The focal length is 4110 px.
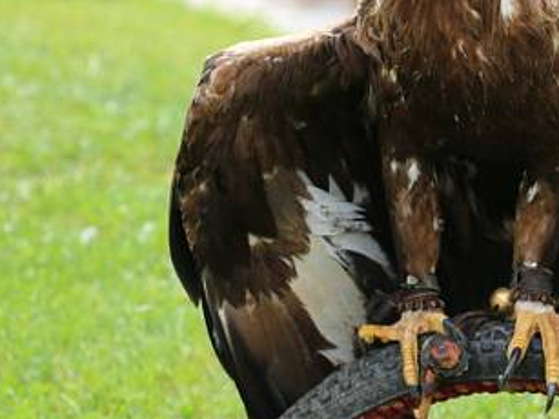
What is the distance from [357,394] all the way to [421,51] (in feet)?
2.07

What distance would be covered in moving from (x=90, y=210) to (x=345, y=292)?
4611 mm

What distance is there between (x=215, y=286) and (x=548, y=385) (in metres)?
0.82

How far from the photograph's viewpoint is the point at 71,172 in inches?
485

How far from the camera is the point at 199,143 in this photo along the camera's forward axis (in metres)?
6.55

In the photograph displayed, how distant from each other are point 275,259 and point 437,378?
0.61 meters

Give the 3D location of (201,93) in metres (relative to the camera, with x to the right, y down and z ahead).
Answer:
(-0.12, -0.18, 6.45)

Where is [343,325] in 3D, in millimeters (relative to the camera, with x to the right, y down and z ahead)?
(111, 201, 7150)

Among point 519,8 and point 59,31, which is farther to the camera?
point 59,31

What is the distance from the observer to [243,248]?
22.8 ft

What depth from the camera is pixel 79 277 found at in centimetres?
1081

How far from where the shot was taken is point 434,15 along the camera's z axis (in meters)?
6.21

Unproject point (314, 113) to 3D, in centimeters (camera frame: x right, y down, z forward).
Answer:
(6, -15, 666)

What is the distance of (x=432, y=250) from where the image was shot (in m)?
6.70

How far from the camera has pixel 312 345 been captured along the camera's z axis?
7.17 meters

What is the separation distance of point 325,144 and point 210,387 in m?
2.89

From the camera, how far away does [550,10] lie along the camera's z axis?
20.6 feet

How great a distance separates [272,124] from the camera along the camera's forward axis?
6.57m

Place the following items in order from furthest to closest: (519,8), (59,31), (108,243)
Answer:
(59,31), (108,243), (519,8)

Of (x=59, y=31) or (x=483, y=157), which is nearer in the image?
(x=483, y=157)

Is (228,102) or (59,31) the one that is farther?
(59,31)

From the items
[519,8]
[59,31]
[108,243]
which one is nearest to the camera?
[519,8]

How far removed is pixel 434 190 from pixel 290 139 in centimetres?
25
